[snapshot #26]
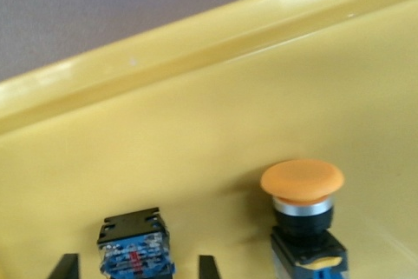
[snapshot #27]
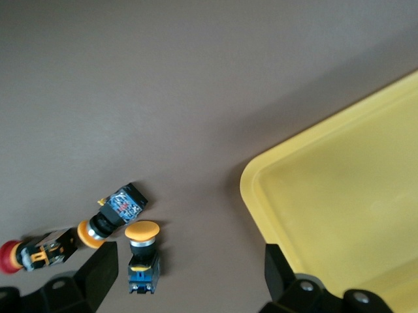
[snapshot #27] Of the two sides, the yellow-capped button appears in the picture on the left.
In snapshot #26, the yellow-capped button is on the right.
